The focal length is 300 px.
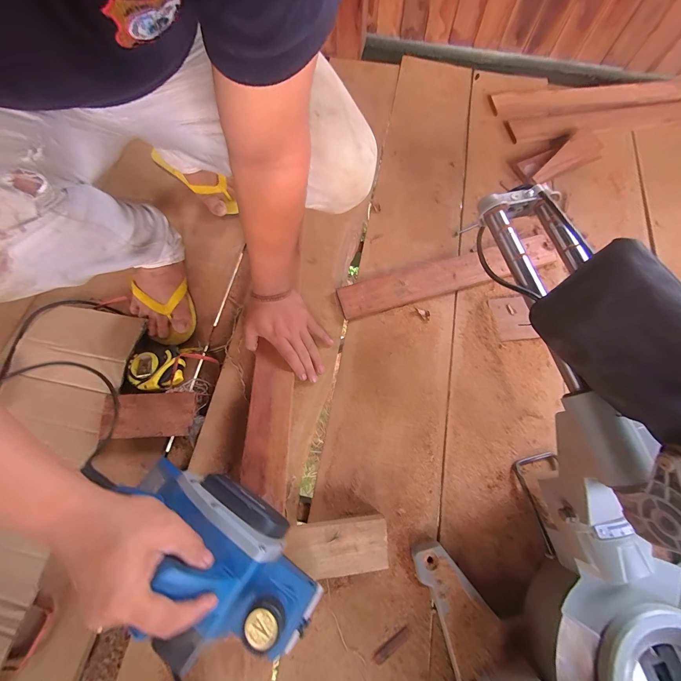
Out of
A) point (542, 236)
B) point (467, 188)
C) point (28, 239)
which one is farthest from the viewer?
point (467, 188)

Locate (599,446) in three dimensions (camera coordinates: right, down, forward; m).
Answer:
(0.264, 0.108, 0.309)

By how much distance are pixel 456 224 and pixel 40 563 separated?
894 millimetres

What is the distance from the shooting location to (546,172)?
648mm

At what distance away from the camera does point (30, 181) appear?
9.47 inches

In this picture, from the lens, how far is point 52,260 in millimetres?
283

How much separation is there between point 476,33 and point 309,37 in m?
0.89

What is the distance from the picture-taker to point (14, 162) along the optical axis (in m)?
0.23

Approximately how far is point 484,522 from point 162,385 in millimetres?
537

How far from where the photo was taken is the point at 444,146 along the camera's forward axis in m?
0.70

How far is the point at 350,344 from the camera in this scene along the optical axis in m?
0.54

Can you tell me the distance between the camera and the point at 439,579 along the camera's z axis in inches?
16.02

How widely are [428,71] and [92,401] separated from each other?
106.7 centimetres

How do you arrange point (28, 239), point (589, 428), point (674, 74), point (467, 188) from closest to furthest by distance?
point (28, 239), point (589, 428), point (467, 188), point (674, 74)

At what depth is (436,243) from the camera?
61.6cm

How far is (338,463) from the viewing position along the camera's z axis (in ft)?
1.56

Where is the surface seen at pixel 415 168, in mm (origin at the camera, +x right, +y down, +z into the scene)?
(166, -382, 673)

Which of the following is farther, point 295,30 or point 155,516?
point 155,516

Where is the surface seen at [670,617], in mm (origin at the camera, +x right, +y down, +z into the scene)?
(372, 313, 342)

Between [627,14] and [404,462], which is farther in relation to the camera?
[627,14]

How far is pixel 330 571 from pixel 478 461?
0.27 m

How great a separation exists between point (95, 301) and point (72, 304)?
0.03 metres

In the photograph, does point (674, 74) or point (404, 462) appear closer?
point (404, 462)
